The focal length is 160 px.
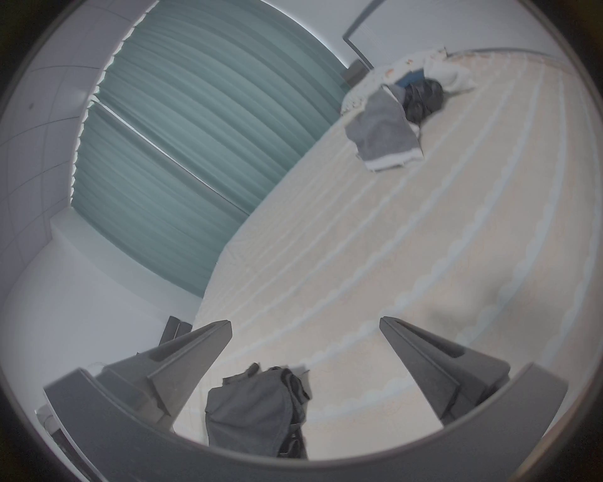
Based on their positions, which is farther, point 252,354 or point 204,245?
point 204,245

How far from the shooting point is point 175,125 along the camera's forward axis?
1054 mm

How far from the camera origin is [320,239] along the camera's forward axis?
36.6 centimetres

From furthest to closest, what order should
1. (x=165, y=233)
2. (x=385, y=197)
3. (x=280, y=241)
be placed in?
(x=165, y=233) > (x=280, y=241) > (x=385, y=197)

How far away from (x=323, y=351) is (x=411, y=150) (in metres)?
0.39

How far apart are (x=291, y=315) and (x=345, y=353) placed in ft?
0.45

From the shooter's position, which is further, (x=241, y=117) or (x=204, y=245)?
(x=204, y=245)

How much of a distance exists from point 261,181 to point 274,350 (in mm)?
1510

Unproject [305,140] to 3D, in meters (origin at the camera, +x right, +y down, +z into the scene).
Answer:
(0.036, -0.936, 1.360)

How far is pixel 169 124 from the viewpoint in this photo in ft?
3.39

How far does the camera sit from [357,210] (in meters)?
0.32

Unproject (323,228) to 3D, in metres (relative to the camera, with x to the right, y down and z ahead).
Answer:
(0.053, -0.030, 0.381)

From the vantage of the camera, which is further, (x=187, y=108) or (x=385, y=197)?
(x=187, y=108)

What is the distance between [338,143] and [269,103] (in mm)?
985

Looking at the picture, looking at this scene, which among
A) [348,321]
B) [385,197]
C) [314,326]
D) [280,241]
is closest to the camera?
[348,321]

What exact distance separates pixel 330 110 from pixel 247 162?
91.4 centimetres

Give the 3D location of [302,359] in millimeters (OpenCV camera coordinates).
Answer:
(2, 184, 221)

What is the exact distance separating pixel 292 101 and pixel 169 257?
224.7 centimetres

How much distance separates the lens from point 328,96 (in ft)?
3.83

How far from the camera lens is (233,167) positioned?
4.558 ft

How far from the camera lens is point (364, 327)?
18.5 cm

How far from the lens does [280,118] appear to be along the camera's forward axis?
1221 mm

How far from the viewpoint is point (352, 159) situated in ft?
1.54
